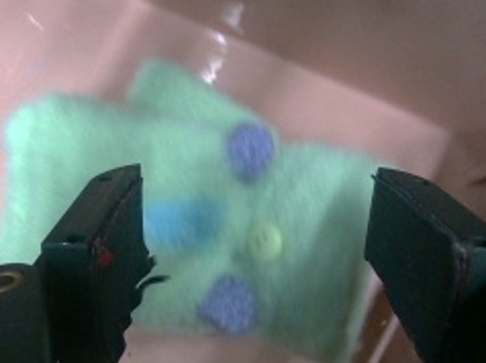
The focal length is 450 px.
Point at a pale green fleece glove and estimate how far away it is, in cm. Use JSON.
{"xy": [192, 176], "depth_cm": 10.9}
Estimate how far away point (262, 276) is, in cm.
10.6
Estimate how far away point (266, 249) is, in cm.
10.8
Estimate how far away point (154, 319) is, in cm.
10.7
